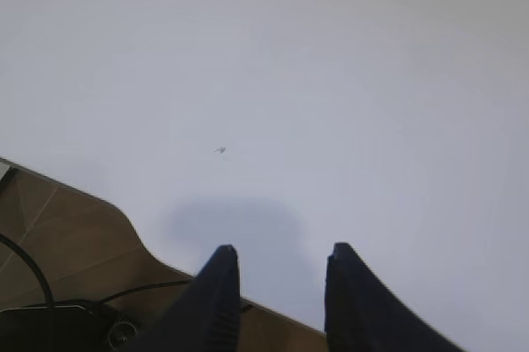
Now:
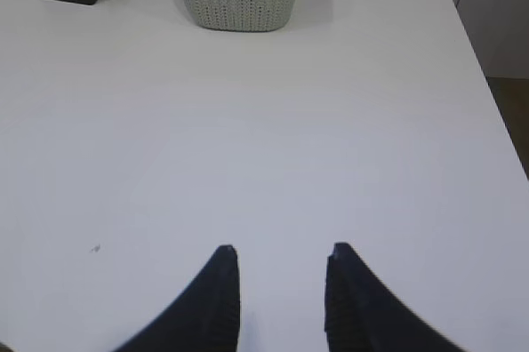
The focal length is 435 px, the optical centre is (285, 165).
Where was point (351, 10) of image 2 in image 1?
out of view
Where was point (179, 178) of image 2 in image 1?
[316, 99]
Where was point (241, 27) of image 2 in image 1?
out of view
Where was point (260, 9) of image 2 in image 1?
out of view
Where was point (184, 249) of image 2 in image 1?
[304, 178]
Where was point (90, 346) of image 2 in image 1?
[197, 242]
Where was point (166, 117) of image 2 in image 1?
[320, 27]
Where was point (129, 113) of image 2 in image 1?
[283, 12]
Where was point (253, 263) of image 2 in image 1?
[371, 216]
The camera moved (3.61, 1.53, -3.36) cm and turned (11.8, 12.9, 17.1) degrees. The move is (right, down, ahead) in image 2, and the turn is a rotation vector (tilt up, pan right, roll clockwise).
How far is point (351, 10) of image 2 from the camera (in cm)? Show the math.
In image 1: out of view, so can't triangulate
Depth by eye ≈ 59.4 cm
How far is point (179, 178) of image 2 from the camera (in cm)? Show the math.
In image 1: (316, 99)
Lens distortion: small
Corrected for the turn = (316, 99) rotated by (-11.8, -12.9, -17.1) degrees = (211, 196)
Parallax in x = 211 - 179 = 32 px
Pixels from centre = 211 - 285 = -74 px
Depth = (focal length · move right - pixels from centre · move ahead) / parallax = (435 · 3.61 - (-74) · (-3.36)) / 32 = (1570.35 - 248.64) / 32 = 1321.71 / 32 = 41.3 cm
